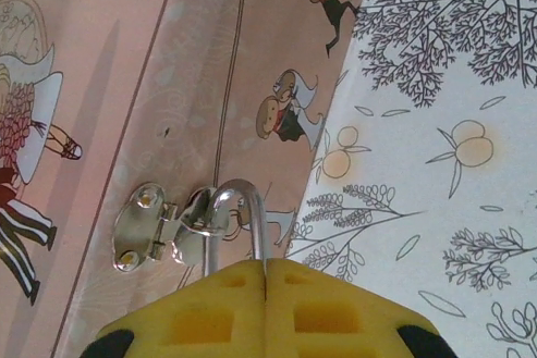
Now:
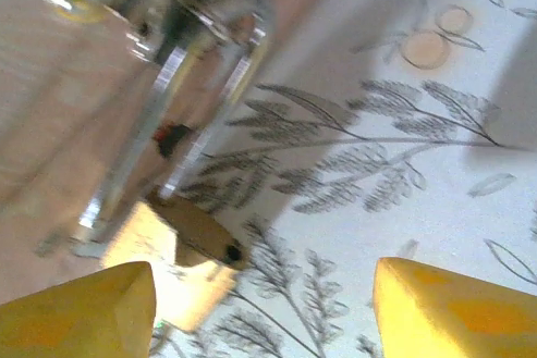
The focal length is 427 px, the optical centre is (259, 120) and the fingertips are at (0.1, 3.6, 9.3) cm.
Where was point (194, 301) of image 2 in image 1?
out of view
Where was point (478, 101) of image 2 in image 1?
[379, 188]
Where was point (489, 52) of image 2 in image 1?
[375, 150]
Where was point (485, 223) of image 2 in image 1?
[412, 277]
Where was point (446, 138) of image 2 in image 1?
[367, 222]
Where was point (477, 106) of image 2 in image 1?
[379, 191]
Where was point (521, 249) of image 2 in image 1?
[443, 291]
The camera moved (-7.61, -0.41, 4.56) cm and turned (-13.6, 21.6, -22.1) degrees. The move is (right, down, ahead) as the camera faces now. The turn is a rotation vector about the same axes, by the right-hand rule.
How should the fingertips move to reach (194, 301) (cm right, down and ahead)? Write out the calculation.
Match in image 1: out of view, so can't triangulate
Depth ≈ 10.6 cm
Right of the camera = (x − centre x) × depth ÷ focal length = (194 − 259) × 10.6 ÷ 427 = -1.6 cm
Down from the camera = (y − centre y) × depth ÷ focal length = (301 − 120) × 10.6 ÷ 427 = 4.5 cm
Offset = (right, down, depth) − fingertips = (-1.6, 4.5, 10.6) − (0.1, 3.6, 9.3) = (-1.7, 0.9, 1.3) cm
Between the fingers? maybe
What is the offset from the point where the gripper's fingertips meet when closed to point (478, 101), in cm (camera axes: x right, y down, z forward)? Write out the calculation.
Match in image 1: (379, 188)
Lens distortion: small
With the camera's turn undone = (379, 188) rotated by (13.6, -21.6, 22.1) degrees = (204, 95)
Shift in x = 204 − 478 = -274 px
Pixels from centre = 204 − 259 = -55 px
Depth = (focal length × move right − pixels from centre × move ahead) ÷ shift = (427 × (-7.61) − (-55) × 4.56) ÷ (-274) = (-3249.47 − (-250.8)) ÷ (-274) = -2998.67 ÷ (-274) = 10.9 cm
Right of the camera = (x − centre x) × depth ÷ focal length = (478 − 259) × 10.9 ÷ 427 = 5.6 cm
Down from the camera = (y − centre y) × depth ÷ focal length = (101 − 120) × 10.9 ÷ 427 = -0.5 cm
Offset = (right, down, depth) − fingertips = (5.6, -0.5, 10.9) − (0.1, 3.6, 9.3) = (5.5, -4.1, 1.6) cm
Between the fingers? no
